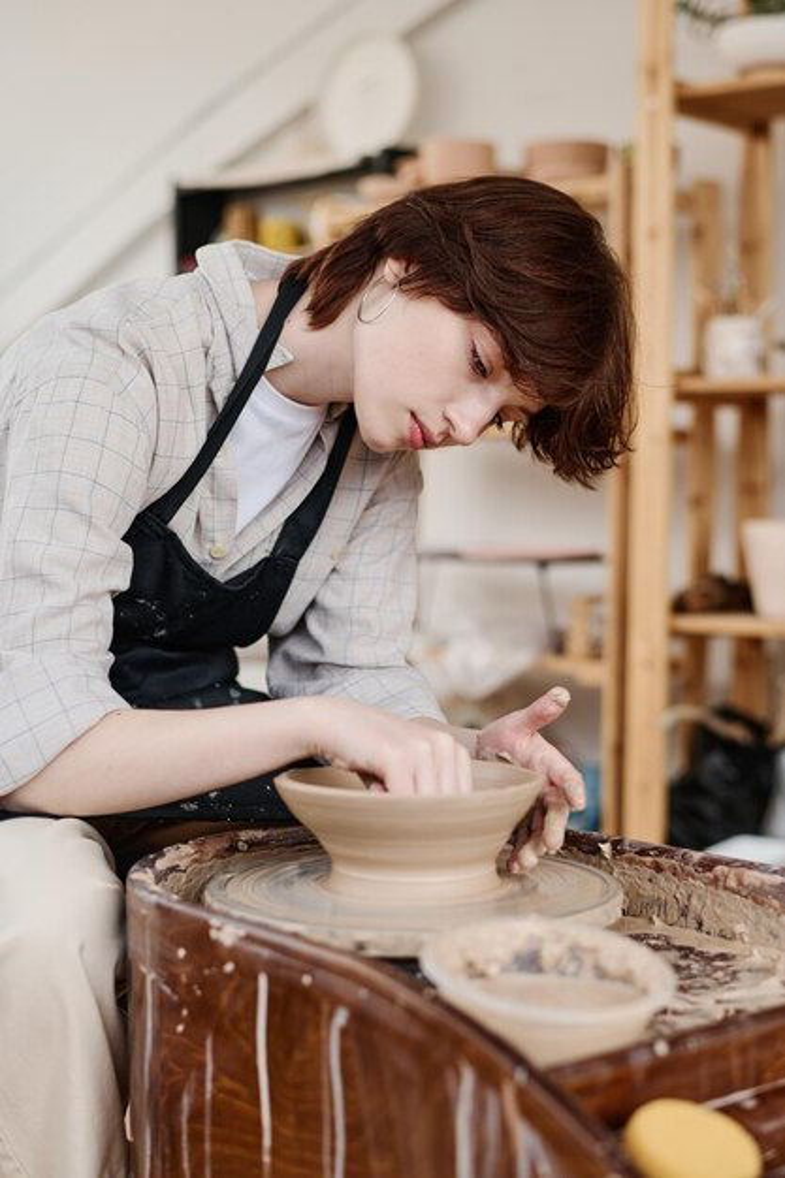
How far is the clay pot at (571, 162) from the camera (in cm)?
372.9
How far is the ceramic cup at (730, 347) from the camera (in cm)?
344.9
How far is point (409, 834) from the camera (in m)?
1.32
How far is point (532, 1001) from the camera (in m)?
1.11
